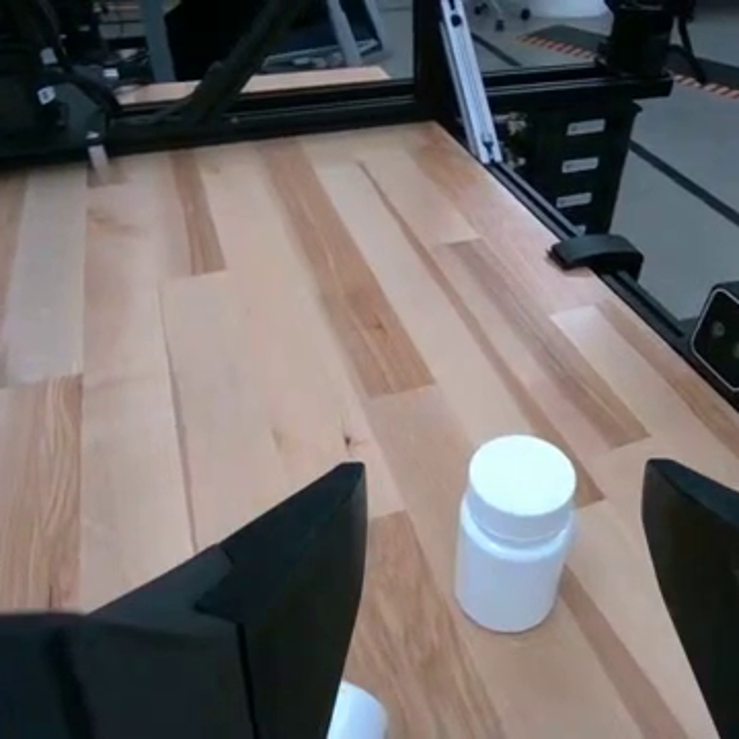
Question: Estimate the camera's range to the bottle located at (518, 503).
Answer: About 21.2 centimetres.

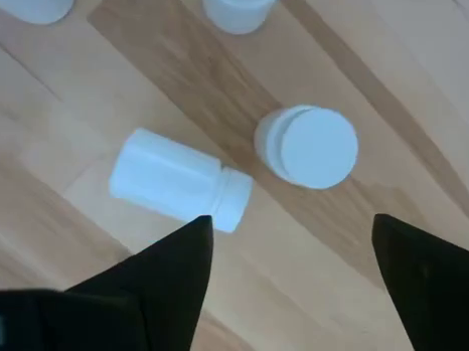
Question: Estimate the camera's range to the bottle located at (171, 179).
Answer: About 16.8 centimetres.

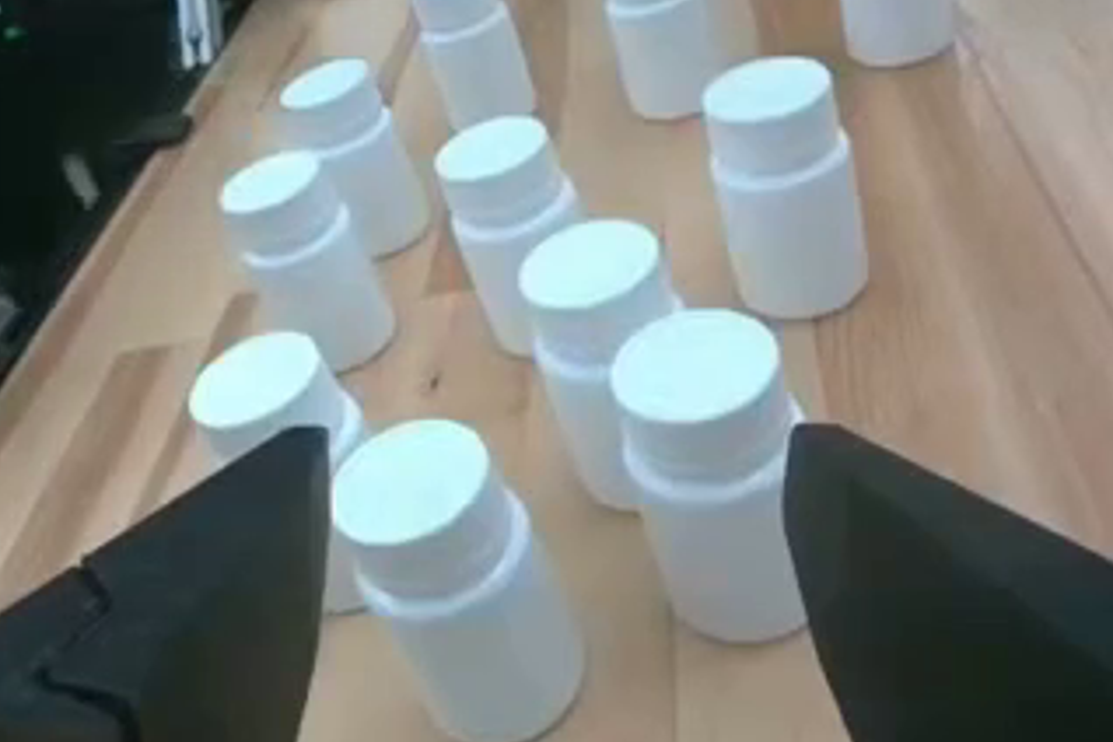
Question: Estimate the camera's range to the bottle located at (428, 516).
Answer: About 22.7 centimetres.

